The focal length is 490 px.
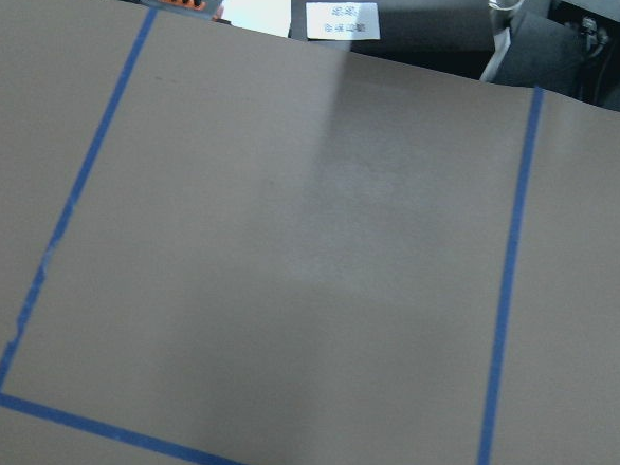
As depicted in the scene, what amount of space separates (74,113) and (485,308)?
43.0 centimetres

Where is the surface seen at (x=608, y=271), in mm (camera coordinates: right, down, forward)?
(268, 35, 442)

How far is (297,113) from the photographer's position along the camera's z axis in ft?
1.588

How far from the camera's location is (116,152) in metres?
0.469

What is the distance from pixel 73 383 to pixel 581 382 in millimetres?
427

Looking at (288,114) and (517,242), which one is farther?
(288,114)

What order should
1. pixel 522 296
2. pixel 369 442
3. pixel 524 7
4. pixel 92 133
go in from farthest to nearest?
pixel 524 7
pixel 92 133
pixel 522 296
pixel 369 442

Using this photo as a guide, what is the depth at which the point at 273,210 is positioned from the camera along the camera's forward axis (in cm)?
45.4

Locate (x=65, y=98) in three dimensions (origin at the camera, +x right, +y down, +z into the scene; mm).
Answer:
(-245, -134, 486)

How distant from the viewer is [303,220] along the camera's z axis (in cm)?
45.2

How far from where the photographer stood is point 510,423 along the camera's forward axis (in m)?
0.403

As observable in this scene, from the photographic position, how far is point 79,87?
0.490m

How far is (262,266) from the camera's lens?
0.439m

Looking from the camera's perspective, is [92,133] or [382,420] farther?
[92,133]

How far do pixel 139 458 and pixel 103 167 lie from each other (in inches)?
10.32

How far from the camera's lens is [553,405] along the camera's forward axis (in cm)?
40.8

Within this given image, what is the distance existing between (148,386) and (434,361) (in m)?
0.242

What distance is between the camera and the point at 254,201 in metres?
0.457

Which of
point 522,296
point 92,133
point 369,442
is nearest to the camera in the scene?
point 369,442

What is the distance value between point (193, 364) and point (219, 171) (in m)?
0.178

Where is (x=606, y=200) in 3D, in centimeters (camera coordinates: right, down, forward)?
(27.8, -3.0, 46.1)

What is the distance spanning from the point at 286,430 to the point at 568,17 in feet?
1.713
